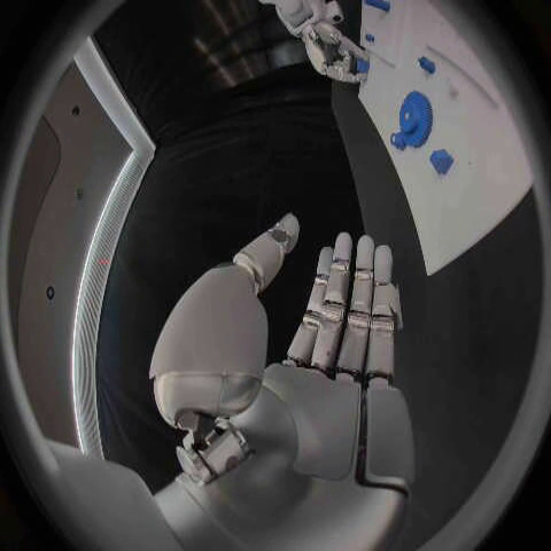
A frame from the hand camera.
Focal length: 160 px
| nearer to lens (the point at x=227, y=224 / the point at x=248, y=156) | point at x=227, y=224 |
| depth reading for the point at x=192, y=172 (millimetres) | 998 |
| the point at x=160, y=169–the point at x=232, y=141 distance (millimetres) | 765 |
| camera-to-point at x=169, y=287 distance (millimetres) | 748 |
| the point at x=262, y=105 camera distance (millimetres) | 1130 |
